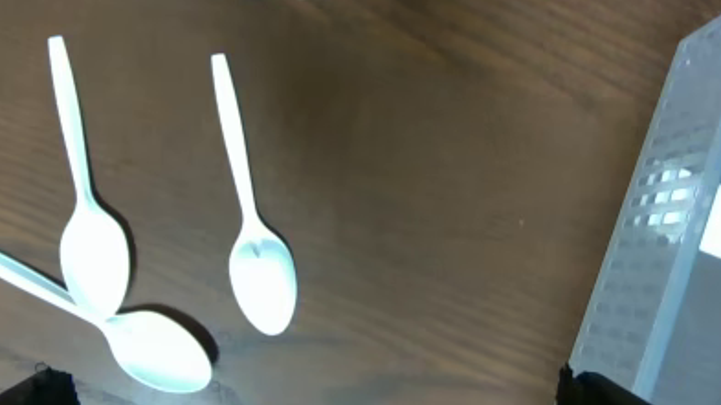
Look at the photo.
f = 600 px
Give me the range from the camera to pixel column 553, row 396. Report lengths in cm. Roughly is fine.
37 cm from the camera.
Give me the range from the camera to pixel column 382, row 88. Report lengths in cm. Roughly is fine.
Looks like 37 cm.
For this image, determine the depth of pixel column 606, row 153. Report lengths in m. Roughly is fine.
It's about 0.39 m away.
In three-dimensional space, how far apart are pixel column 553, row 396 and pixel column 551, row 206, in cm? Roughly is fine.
~12 cm
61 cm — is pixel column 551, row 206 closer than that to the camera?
Yep
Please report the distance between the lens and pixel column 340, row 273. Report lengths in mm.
I'd say 356 mm.
